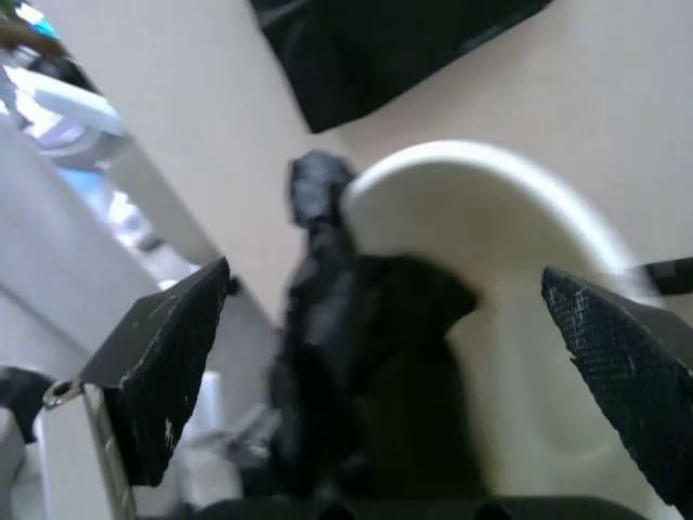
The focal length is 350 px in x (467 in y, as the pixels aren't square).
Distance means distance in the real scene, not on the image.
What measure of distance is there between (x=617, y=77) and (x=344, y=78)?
0.973 ft

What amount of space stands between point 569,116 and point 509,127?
6.5cm

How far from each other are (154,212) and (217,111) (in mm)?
602

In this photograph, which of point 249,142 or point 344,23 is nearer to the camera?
point 344,23

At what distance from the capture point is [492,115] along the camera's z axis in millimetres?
441

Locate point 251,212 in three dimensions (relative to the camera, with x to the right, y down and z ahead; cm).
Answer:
(-17.3, -7.1, 66.3)

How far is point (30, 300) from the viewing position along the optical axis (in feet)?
3.058

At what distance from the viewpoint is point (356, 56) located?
397 mm

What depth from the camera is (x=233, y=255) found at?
2.521ft

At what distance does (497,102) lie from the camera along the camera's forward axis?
0.429m

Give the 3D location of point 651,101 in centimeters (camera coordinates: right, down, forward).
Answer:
(33.5, -13.2, 37.6)

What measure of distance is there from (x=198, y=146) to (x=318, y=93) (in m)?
0.279

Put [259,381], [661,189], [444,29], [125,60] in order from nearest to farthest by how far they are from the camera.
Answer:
1. [444,29]
2. [661,189]
3. [125,60]
4. [259,381]

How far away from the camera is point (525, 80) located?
1.327 feet

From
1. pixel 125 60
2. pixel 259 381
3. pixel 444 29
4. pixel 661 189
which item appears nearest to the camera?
pixel 444 29

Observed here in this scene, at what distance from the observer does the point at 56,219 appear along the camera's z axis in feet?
3.305

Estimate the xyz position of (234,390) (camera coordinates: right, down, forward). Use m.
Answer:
(-0.298, 0.261, 0.957)

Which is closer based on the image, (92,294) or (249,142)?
(249,142)

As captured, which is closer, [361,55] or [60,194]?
[361,55]

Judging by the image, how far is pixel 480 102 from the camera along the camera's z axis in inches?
17.17

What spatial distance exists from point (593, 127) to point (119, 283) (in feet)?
4.113

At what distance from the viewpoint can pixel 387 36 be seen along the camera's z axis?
37.5 cm

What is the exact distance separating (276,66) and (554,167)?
15.19 inches
